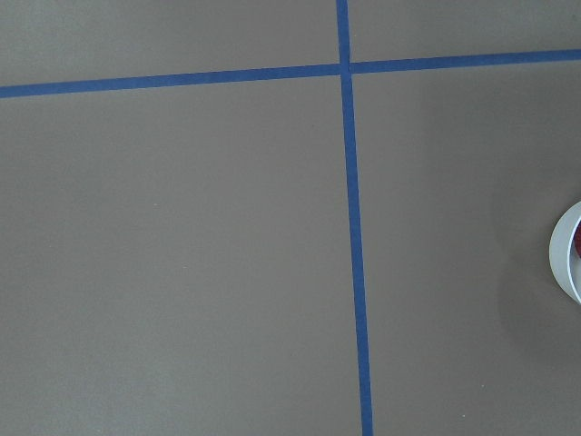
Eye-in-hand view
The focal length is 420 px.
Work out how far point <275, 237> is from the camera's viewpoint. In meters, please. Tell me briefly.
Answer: 0.378m or so.
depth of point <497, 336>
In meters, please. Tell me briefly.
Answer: The camera is 0.380m from point <497, 336>.
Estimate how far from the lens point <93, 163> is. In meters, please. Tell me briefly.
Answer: It's roughly 0.376m from the lens.
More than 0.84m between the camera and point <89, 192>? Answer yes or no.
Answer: no
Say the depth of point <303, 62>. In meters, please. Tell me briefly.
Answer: Its depth is about 0.373m.
